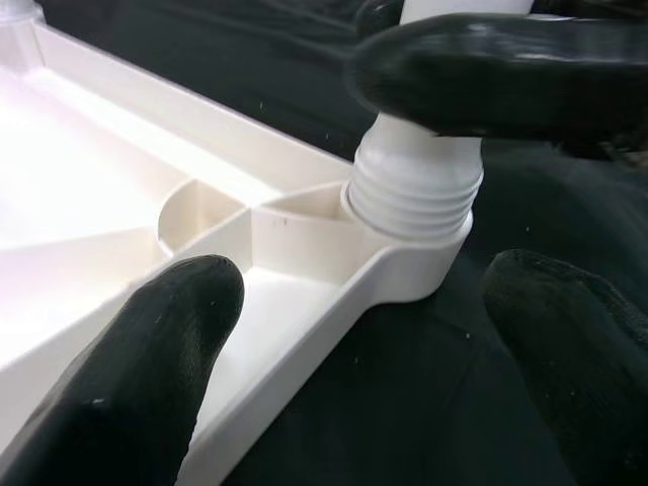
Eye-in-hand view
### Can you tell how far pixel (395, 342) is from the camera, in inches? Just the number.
7

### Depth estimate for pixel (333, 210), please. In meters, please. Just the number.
0.19

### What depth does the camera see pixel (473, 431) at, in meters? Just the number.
0.15

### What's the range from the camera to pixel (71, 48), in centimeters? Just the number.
29

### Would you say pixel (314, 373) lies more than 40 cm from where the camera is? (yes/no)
no

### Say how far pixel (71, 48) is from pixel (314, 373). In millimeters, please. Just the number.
293

